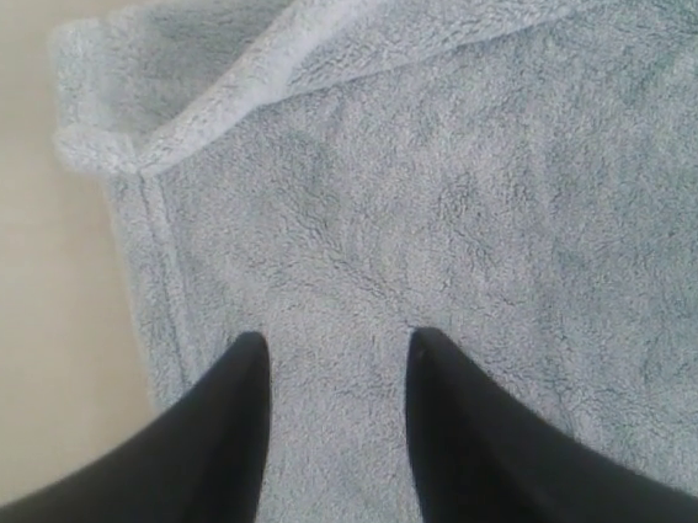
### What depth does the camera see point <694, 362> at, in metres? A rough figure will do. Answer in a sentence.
The camera is separated from point <694, 362> by 0.24 m.

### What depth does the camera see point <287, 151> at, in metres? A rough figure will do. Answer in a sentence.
The camera is separated from point <287, 151> by 0.24 m.

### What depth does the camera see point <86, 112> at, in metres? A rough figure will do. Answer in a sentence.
The camera is separated from point <86, 112> by 0.24 m.

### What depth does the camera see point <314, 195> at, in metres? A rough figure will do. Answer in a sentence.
The camera is separated from point <314, 195> by 0.24 m.

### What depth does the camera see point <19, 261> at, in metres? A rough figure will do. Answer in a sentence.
The camera is separated from point <19, 261> by 0.25 m.

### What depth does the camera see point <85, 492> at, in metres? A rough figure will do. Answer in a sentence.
The camera is separated from point <85, 492> by 0.06 m.

